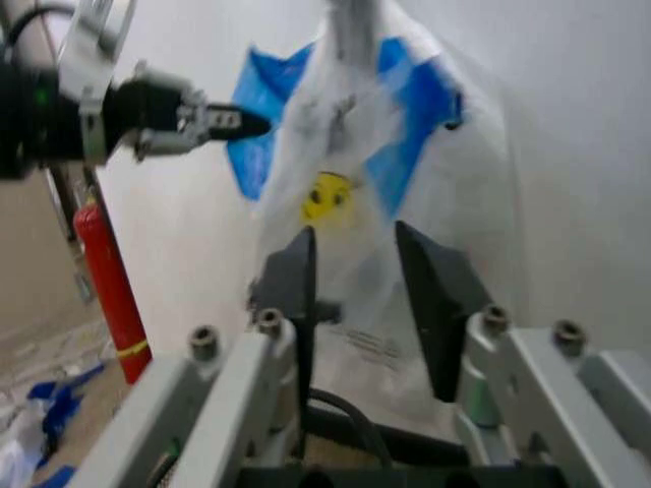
The depth gap between pixel x=633, y=323 and the farther pixel x=105, y=329 is 1069 mm.
Pixel x=22, y=255 and pixel x=409, y=336 differ in depth, and the closer of them is pixel x=409, y=336.
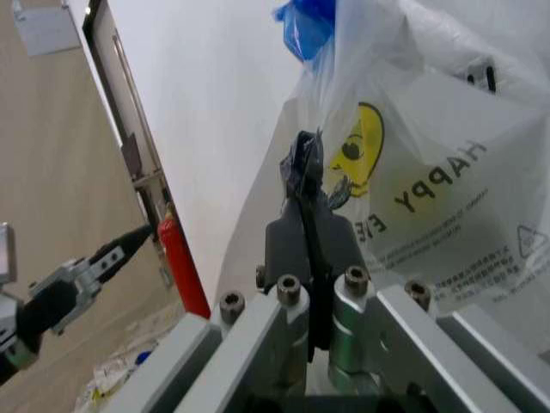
The depth gap between pixel x=210, y=59 and the farther pixel x=100, y=195 is 1254 mm.
Pixel x=427, y=26 and pixel x=165, y=140 differ in depth, and the closer of them is pixel x=427, y=26.
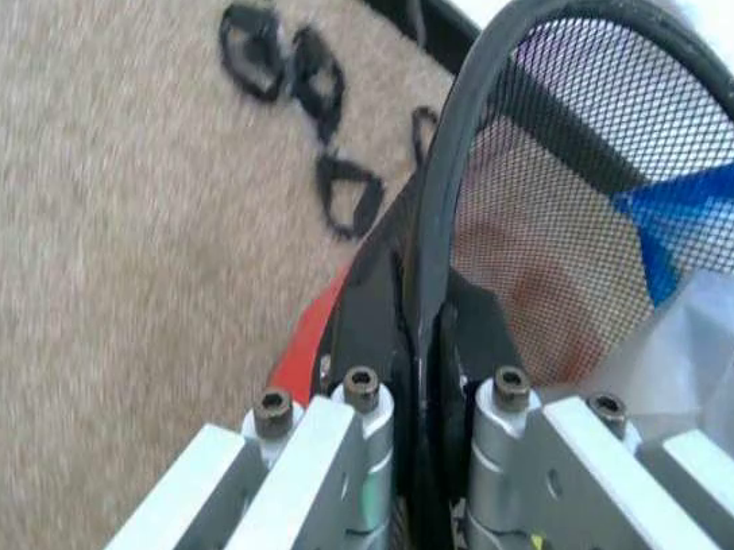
The depth gap between pixel x=498, y=360 and the farther pixel x=81, y=236 is 191 mm.
Pixel x=379, y=43 and pixel x=49, y=506 differ in depth, and the closer of them is pixel x=49, y=506.
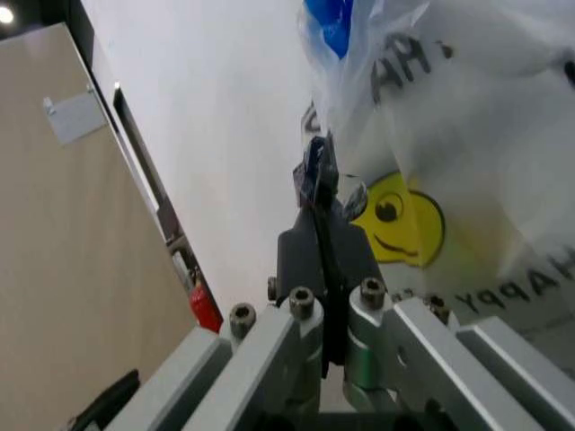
The depth gap between pixel x=211, y=190 and the farther pixel x=58, y=86 is 1073 mm.
Pixel x=93, y=336 and pixel x=178, y=293 differ in depth, and the closer of them is pixel x=93, y=336.
